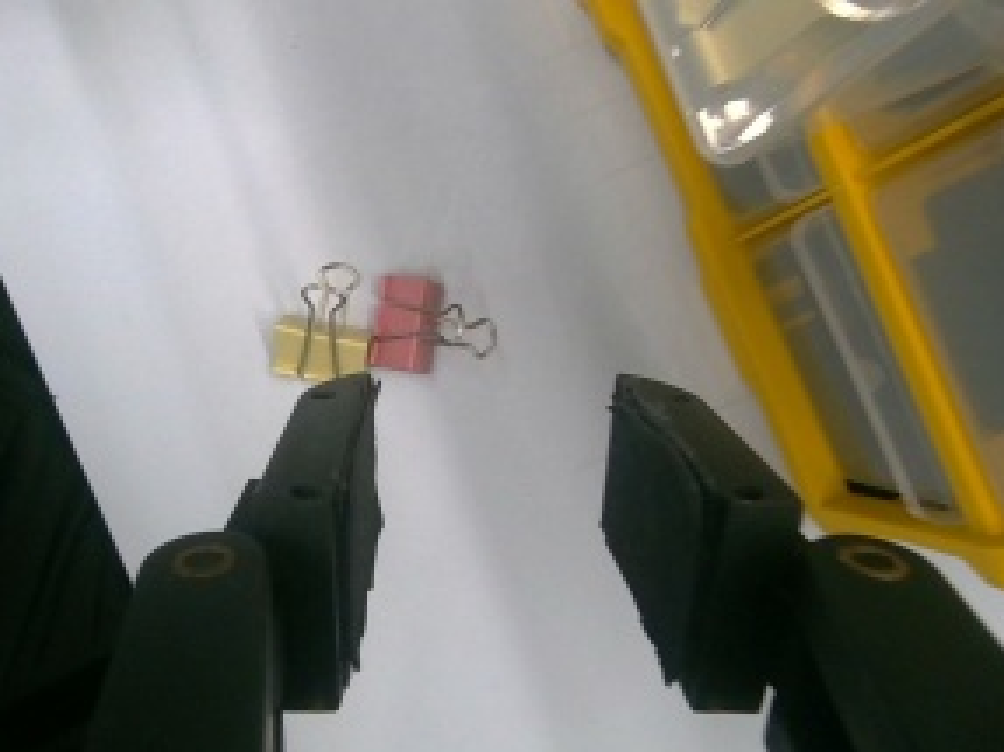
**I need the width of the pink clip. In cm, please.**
2.8 cm

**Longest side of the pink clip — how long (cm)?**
4.0 cm

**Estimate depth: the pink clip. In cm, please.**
33.7 cm

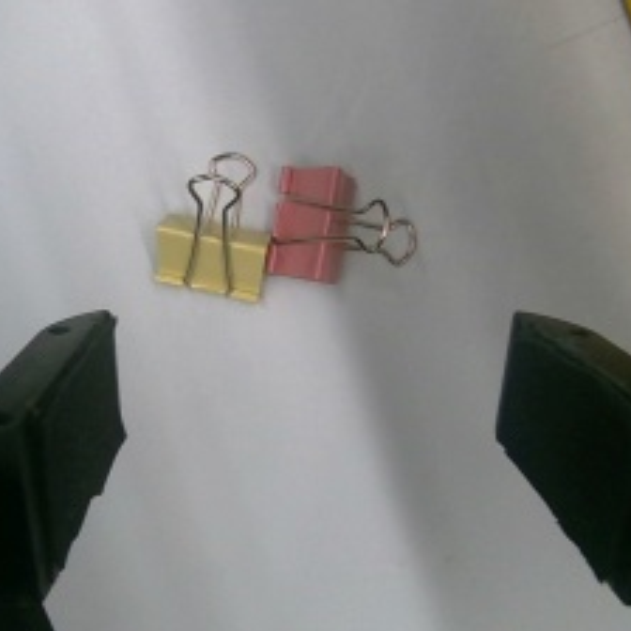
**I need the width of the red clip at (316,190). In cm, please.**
2.7 cm

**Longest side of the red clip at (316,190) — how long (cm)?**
4.0 cm

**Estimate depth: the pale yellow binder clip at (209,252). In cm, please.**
22.9 cm

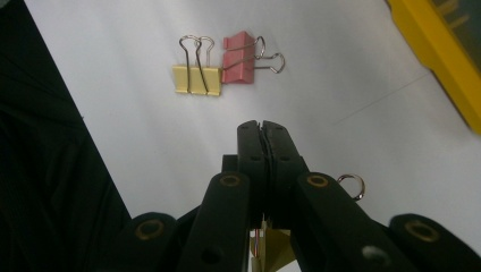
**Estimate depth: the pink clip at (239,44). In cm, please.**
21.2 cm

